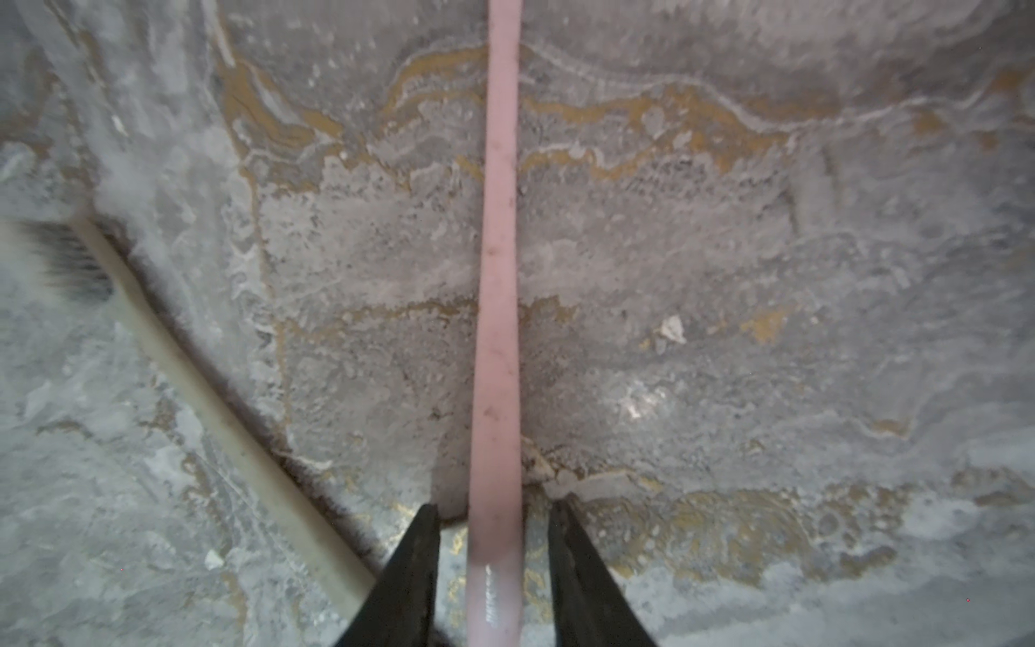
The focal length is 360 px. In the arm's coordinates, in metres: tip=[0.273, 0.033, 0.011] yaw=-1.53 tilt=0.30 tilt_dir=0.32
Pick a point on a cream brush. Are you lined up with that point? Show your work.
Cream brush: at (224, 420)
Going straight down, the gripper lands at: (499, 525)
Offset right in the picture ≈ -0.073 m
Offset up in the picture ≈ 0.024 m
Picture right, in the arm's axes = (cos(yaw), sin(yaw)) = (cos(-1.53), sin(-1.53)) = (0.041, -0.999)
Picture up, in the arm's axes = (-sin(yaw), cos(yaw)) = (0.999, 0.041)
Move = offset right × picture right + offset up × picture up = -0.073 × (0.041, -0.999) + 0.024 × (0.999, 0.041) = (0.021, 0.074) m
Goal = tip + move = (0.273, 0.033) + (0.021, 0.074) = (0.294, 0.107) m
Distance to move = √(0.021² + 0.074²) = 0.077 m
Lined up (within 0.02 m)? 0.077 ≥ 0.02, so no
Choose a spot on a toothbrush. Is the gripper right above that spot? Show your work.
Toothbrush: at (498, 252)
Going straight down, the gripper lands at: (499, 525)
Offset right in the picture ≈ 0.000 m
Offset up in the picture ≈ 0.066 m
Picture right, in the arm's axes = (cos(yaw), sin(yaw)) = (cos(-1.53), sin(-1.53)) = (0.041, -0.999)
Picture up, in the arm's axes = (-sin(yaw), cos(yaw)) = (0.999, 0.041)
Move = offset right × picture right + offset up × picture up = 0.000 × (0.041, -0.999) + 0.066 × (0.999, 0.041) = (0.066, 0.003) m
Goal = tip + move = (0.273, 0.033) + (0.066, 0.003) = (0.339, 0.036) m
Distance to move = √(0.066² + 0.003²) = 0.066 m
Lined up (within 0.02 m)? 0.066 ≥ 0.02, so no
